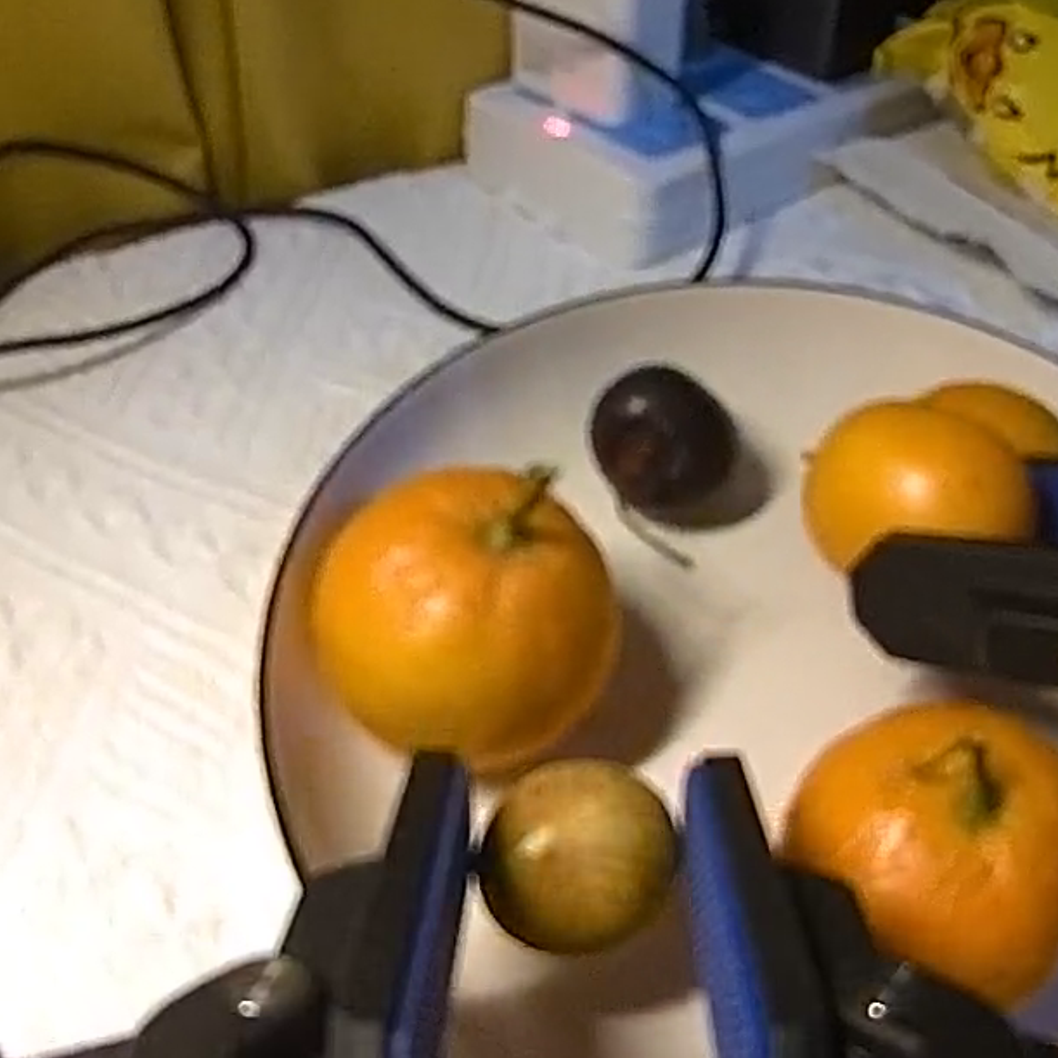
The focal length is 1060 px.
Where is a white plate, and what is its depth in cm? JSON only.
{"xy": [754, 345], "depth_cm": 21.0}
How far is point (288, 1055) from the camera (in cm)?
7.3
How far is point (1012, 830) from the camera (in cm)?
11.5
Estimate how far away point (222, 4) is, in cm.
24.1
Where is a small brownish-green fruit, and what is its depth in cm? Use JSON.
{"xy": [580, 856], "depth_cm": 12.0}
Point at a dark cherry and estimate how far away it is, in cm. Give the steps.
Location: (662, 437)
Endpoints: (623, 375), (709, 514)
Size in the image = sqrt((709 - 623)**2 + (514 - 375)**2) = 163 px
Real size ~ 3.0 cm
Depth = focal length * real size / size in the image = 1060 * 3.0 / 163 = 19.5 cm
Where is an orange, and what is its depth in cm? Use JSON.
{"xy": [909, 483], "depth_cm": 15.7}
